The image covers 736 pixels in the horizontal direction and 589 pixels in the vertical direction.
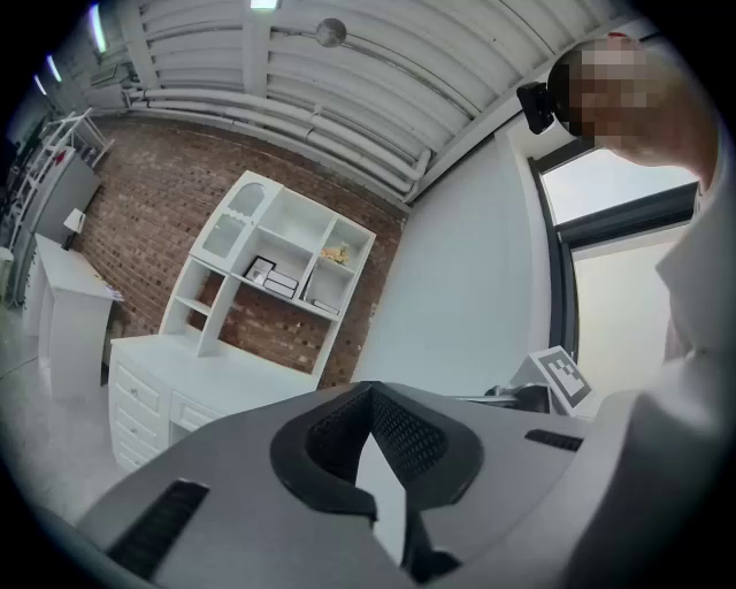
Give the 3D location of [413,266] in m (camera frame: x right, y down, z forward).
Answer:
(0.327, -0.208, 1.208)

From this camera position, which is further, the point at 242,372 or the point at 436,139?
the point at 436,139

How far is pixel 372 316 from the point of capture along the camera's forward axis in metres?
1.43

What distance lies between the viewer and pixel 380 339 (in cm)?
118.3

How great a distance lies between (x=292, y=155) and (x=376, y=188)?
886 mm

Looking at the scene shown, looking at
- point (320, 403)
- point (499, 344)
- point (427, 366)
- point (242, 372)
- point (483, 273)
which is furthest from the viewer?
point (242, 372)

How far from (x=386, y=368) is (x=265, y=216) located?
1202mm

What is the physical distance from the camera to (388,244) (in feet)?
5.14

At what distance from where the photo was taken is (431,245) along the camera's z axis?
1.10 meters

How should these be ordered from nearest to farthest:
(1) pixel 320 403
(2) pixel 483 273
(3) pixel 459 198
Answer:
(1) pixel 320 403, (2) pixel 483 273, (3) pixel 459 198

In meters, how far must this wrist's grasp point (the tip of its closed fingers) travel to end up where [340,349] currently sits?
1.27

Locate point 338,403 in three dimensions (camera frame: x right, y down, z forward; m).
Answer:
(-0.014, 0.054, 0.078)

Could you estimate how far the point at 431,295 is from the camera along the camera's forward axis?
90.8 centimetres

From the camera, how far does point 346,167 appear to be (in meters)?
1.35

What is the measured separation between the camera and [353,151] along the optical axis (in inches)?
48.02

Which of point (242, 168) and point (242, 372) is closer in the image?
point (242, 372)

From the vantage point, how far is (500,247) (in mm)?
612

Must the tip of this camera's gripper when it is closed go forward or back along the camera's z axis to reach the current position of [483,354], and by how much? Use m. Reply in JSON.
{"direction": "forward", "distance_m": 0.408}

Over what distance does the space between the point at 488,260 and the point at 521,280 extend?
0.20m

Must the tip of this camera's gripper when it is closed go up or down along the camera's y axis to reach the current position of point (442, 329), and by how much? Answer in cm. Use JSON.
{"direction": "down", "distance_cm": 10.2}

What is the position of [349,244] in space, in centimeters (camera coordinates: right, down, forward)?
(-14.6, -40.1, 132.8)

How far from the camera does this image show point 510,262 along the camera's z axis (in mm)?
550

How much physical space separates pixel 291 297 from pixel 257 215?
1.803 ft

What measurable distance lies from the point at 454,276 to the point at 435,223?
0.56 meters

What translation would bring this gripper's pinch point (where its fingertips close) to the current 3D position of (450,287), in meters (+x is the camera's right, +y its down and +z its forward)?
(0.400, -0.095, 0.699)

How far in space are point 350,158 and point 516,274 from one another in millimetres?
1476

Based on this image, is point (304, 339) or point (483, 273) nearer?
point (483, 273)
